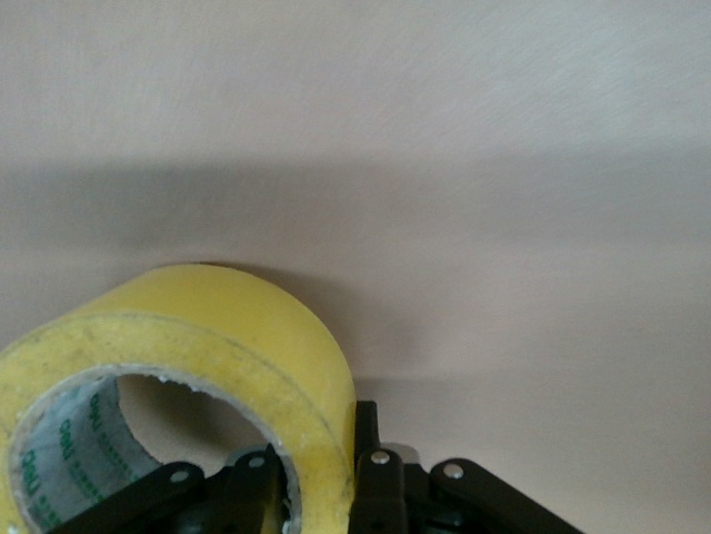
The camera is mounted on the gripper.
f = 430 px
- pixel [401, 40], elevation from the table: 0.0 centimeters
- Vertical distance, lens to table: 14.2 centimeters
